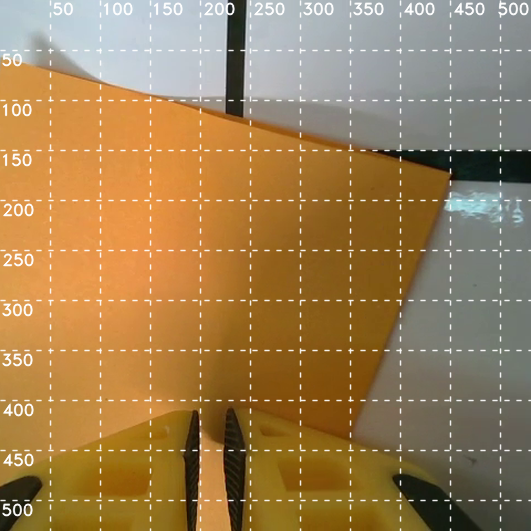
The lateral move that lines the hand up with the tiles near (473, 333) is 4 centimetres to the right.
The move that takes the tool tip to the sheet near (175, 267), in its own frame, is 1 centimetre to the left, 3 centimetres up and 2 centimetres forward.
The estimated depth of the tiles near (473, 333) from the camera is 6 centimetres.
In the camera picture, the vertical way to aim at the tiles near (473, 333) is up.
